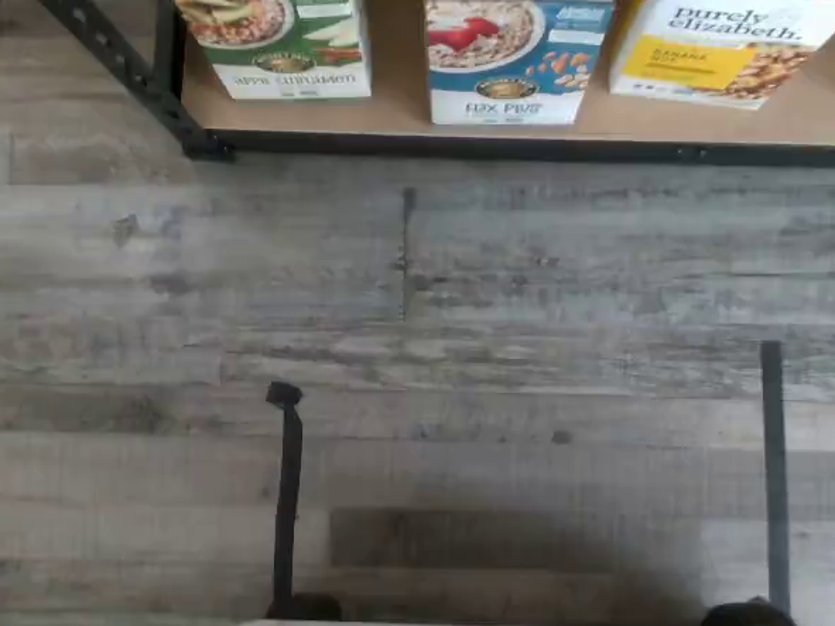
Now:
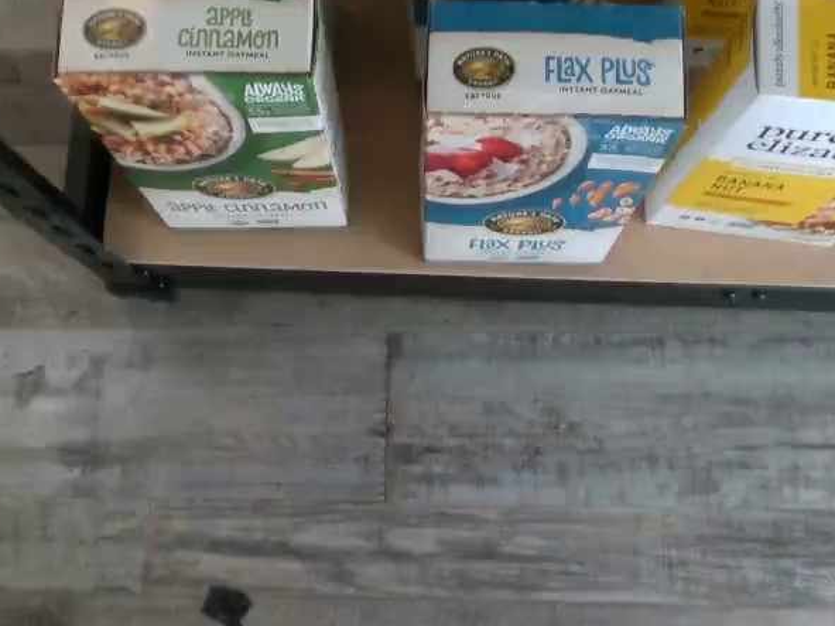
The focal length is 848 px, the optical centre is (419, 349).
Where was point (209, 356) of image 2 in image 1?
[264, 207]
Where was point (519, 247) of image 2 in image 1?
[505, 111]
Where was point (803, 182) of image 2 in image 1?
[718, 53]
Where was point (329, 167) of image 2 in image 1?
[357, 45]
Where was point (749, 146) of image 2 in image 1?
[671, 24]
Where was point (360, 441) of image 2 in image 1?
[384, 273]
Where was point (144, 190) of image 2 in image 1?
[216, 66]
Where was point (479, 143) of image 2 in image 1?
[466, 22]
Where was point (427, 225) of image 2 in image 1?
[432, 92]
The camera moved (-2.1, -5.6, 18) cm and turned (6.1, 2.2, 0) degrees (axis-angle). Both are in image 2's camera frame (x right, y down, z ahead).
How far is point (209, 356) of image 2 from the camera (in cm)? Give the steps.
Match in image 1: (264, 207)
Lens distortion: small
With the camera's turn undone = (264, 207) rotated by (-6.1, -2.2, 0) degrees = (232, 298)
Disparity in y = 298 − 356 = -58 px
Pixels from centre = 298 − 349 = -51 px
Depth = (focal length × move down − pixels from centre × move ahead) ÷ disparity = (848 × (-5.6) − (-51) × 18) ÷ (-58) = (-4748.8 − (-918)) ÷ (-58) = -3830.8 ÷ (-58) = 66.0 cm
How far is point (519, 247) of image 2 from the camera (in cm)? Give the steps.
Match in image 1: (505, 111)
Lens distortion: small
With the camera's turn undone = (505, 111) rotated by (-6.1, -2.2, 0) degrees = (471, 207)
Disparity in x = 471 − 519 = -48 px
Pixels from centre = 471 − 419 = 52 px
Depth = (focal length × move right − pixels from centre × move ahead) ÷ disparity = (848 × (-2.1) − 52 × 18) ÷ (-48) = (-1780.8 − 936) ÷ (-48) = -2716.8 ÷ (-48) = 56.6 cm
